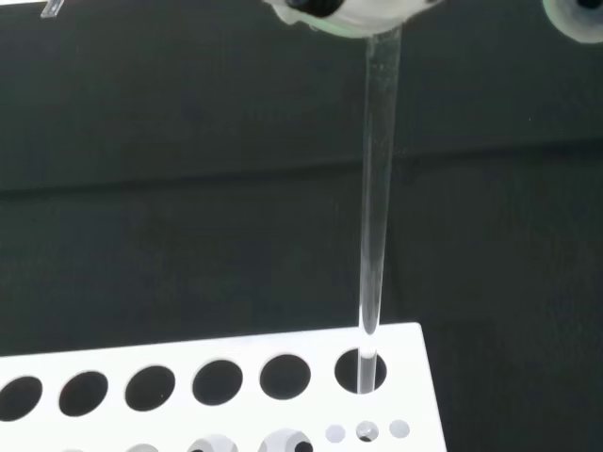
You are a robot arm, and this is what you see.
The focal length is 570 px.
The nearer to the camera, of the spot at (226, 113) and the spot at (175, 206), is the spot at (175, 206).
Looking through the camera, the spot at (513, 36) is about 56.6 centimeters away.
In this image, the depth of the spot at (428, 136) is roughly 47.8 centimeters.
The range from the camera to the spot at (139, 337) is 37.2 centimeters.
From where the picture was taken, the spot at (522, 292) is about 36.8 centimeters away.
